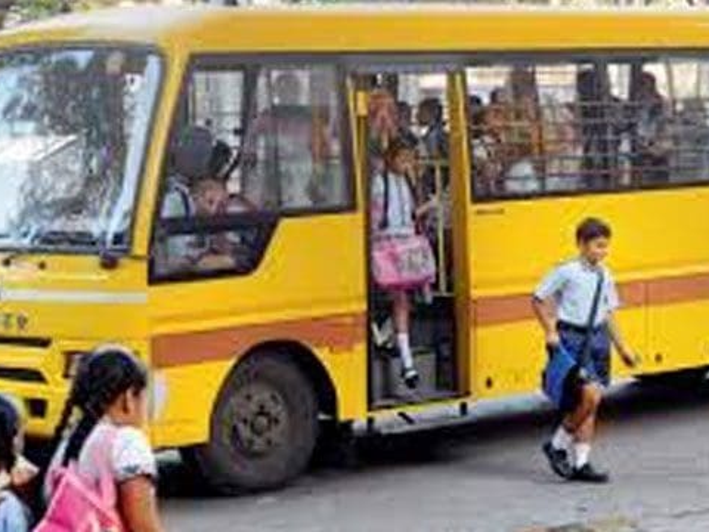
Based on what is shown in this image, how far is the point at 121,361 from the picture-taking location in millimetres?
5444

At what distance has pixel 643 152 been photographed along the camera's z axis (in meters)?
12.5

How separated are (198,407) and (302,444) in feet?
2.73

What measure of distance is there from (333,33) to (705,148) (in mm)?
3239

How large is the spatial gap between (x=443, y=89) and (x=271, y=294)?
1837 millimetres

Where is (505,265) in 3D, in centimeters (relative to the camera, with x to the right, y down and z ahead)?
(89, 0, 1158)

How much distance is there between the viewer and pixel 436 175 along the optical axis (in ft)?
37.9

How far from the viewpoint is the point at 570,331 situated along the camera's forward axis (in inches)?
417

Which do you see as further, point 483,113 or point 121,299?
point 483,113

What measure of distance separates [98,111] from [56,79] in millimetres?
420

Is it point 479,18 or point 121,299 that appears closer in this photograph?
point 121,299

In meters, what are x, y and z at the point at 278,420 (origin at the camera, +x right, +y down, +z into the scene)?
(-0.41, 0.83, 10.63)

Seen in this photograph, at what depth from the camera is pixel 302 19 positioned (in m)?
10.8

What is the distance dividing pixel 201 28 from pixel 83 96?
2.43 ft

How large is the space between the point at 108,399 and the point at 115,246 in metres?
4.56

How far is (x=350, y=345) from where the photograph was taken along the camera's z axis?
10.9m

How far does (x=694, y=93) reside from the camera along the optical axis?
42.5 feet

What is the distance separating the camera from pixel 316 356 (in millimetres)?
10725

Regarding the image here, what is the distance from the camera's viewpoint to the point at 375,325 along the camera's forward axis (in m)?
11.2

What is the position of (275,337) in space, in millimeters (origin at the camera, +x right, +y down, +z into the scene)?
(-419, 380, 10511)
